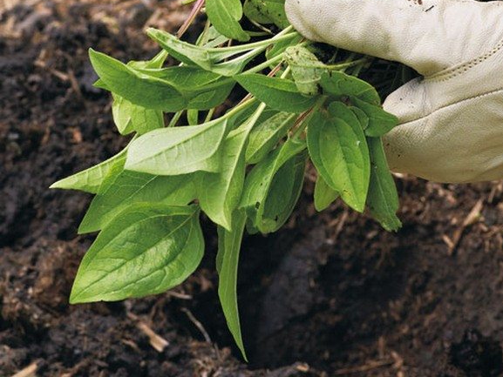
Prompt: How far away does the green plant at pixel (226, 148) sit from the point where this was shot? (in cm) Number only.
Response: 55.7

Prompt: I'm wondering how far the green plant at pixel (226, 148) is from the green leaf at pixel (231, 274). (in cm) Number only.
Response: 5.1

Prompt: Depth estimate for the green leaf at pixel (231, 274), please. (in cm) Number only.
Response: 56.1

